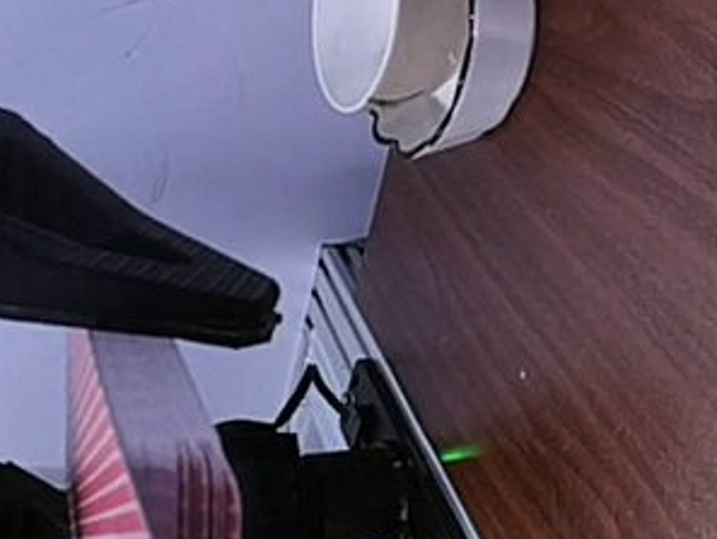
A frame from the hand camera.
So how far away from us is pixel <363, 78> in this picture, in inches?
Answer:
15.6 in
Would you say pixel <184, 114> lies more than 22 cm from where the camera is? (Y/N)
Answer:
Y
